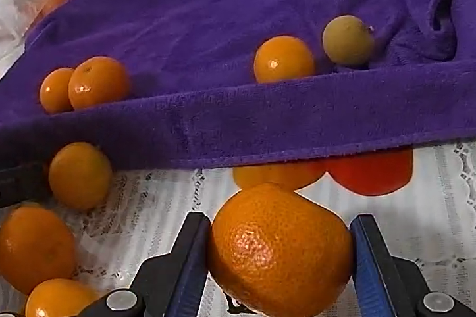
<question>Seen from the wrist camera, is moving the large orange at (x=278, y=254) toward the oval orange fruit at (x=80, y=171) a move to the right or to the left?</question>
<answer>Left.</answer>
<question>To reach the large orange at (x=278, y=254), which is stationary, would the oval orange fruit at (x=80, y=171) move closer to the camera or farther from the camera?</question>
<answer>Closer.</answer>
<question>If someone dragged the large orange at (x=278, y=254) to the purple towel at (x=186, y=28), would that drag bring the object closer to the camera or farther from it?</question>
<answer>Farther.</answer>
<question>Picture-wise, does getting the large orange at (x=278, y=254) to the purple towel at (x=186, y=28) require moving it down or up?</question>
<answer>Up.</answer>
<question>In comparison with the oval orange fruit at (x=80, y=171), is the purple towel at (x=186, y=28) positioned left or right in the photo?</question>
<answer>Right.</answer>
<question>Does the large orange at (x=278, y=254) have a width below 2 cm? True or false?</question>
<answer>False.</answer>
<question>The oval orange fruit at (x=80, y=171) stays where it is. Does the purple towel at (x=186, y=28) need to move up or down in the image to get there?</question>
<answer>Down.</answer>
